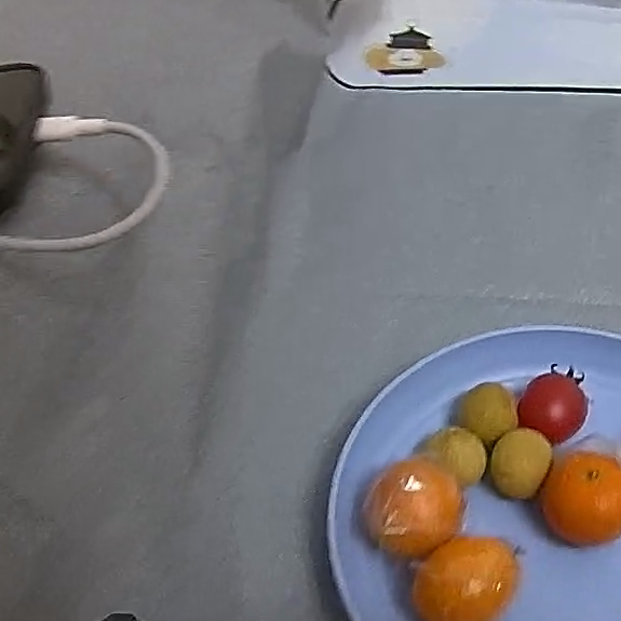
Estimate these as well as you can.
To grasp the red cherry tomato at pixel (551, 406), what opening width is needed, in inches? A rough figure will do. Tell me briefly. The width across the red cherry tomato at pixel (551, 406) works out to 1 in.
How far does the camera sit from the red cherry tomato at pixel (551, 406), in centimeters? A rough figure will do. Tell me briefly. In camera coordinates, the red cherry tomato at pixel (551, 406) has a depth of 34 cm.
